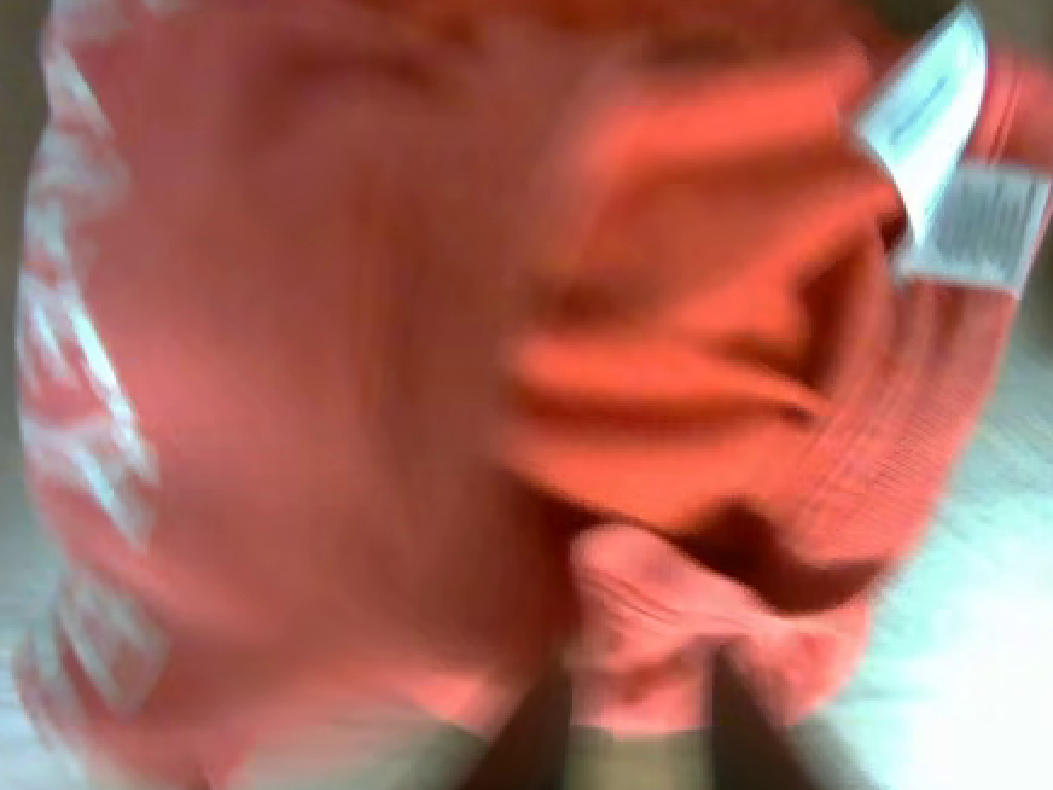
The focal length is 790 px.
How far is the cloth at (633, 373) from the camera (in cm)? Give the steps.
Real span ~ 25.6 cm
Endpoints: (22, 373), (991, 373)
Span in the image = 991 - 22 = 969 px
Depth = focal length * real span / span in the image = 790 * 25.6 / 969 = 20.9 cm
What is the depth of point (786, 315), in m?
0.193
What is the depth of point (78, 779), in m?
0.292
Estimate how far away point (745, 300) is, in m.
0.188
